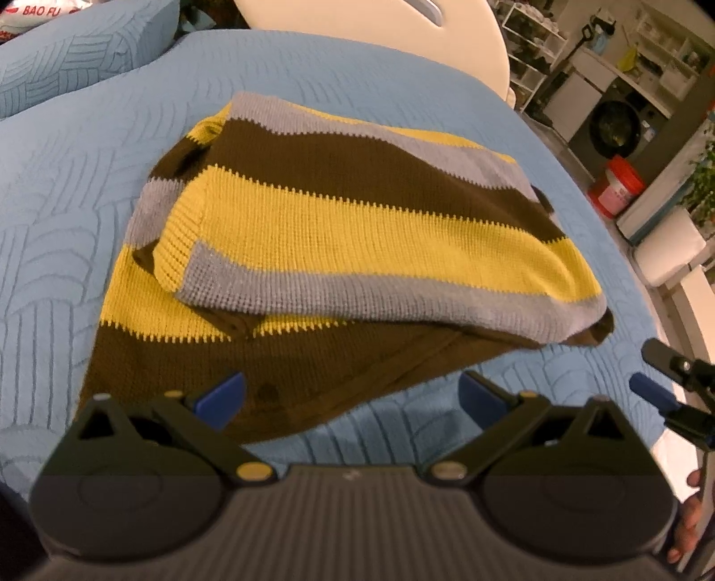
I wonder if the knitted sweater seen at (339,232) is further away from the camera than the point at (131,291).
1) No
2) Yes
2
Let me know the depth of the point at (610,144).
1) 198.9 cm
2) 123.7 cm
1
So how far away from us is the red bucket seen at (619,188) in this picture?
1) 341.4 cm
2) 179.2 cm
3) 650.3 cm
2
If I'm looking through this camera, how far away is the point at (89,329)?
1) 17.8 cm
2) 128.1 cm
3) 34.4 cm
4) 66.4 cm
1
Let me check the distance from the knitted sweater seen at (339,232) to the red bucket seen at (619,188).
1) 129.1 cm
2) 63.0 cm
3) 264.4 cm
3
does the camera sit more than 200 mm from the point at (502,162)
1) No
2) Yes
2
